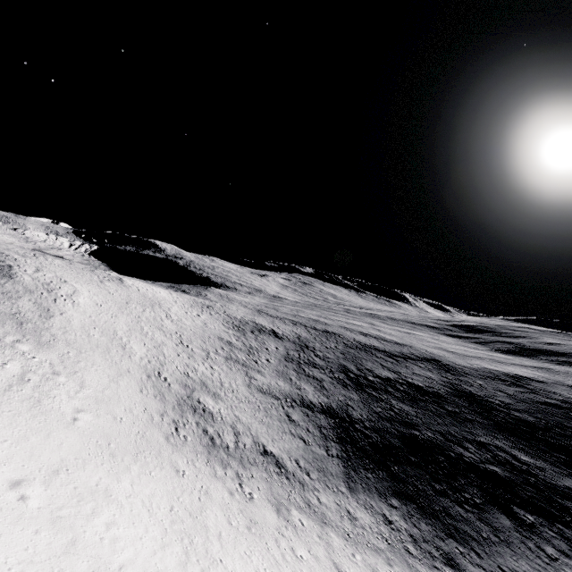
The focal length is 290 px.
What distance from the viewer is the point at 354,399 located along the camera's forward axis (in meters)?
47.0

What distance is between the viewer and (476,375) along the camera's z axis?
66.3 meters

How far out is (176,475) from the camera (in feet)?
72.3

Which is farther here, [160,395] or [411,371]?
[411,371]

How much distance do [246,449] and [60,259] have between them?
49.7 metres

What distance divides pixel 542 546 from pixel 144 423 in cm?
3695

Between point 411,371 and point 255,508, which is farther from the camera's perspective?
point 411,371

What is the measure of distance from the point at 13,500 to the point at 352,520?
24.8 metres

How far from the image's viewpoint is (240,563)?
1664cm

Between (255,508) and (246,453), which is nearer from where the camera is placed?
(255,508)

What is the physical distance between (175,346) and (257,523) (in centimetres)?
2761

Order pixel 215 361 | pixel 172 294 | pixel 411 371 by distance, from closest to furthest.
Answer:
pixel 215 361 → pixel 411 371 → pixel 172 294

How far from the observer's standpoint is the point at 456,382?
6022cm

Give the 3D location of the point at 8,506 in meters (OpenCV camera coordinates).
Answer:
(-12.33, 9.79, 12.71)

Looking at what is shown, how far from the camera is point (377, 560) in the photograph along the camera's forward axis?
2155cm

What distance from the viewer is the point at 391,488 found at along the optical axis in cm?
3062

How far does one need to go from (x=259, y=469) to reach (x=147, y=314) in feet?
105

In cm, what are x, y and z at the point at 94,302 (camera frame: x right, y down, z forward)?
(-2700, 233, 4028)

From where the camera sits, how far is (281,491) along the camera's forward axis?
26031mm

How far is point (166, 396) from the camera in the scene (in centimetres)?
3119

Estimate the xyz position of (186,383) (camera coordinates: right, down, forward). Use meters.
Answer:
(-12.24, 12.02, 35.12)

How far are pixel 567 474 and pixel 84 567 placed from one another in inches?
1986

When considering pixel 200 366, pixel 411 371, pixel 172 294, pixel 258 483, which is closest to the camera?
pixel 258 483
